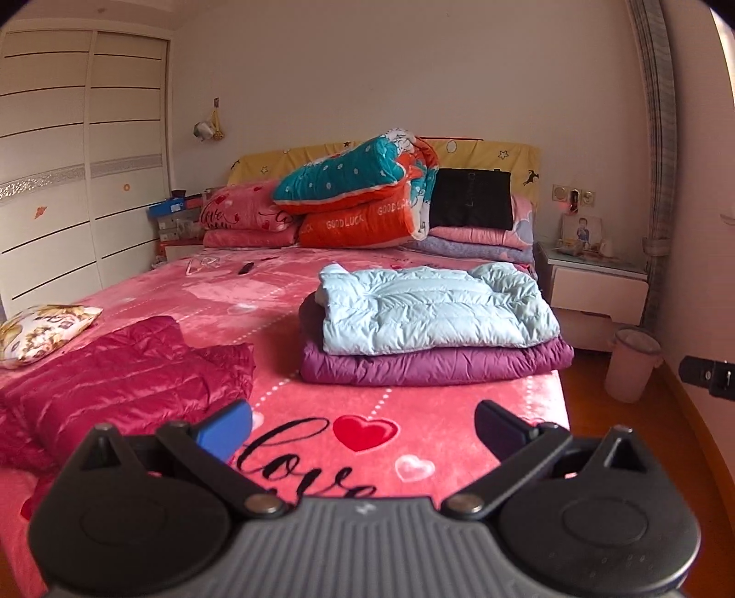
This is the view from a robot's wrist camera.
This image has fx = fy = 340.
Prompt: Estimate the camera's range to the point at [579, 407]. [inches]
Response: Approximately 43.8 in

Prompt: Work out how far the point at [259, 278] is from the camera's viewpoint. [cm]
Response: Approximately 114.2 cm

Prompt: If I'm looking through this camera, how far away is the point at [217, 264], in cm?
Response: Approximately 139.5 cm

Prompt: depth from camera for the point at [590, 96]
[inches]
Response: Approximately 47.8 in

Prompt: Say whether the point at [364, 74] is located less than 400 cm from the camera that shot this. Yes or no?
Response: Yes

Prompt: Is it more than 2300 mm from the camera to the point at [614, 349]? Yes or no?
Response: No

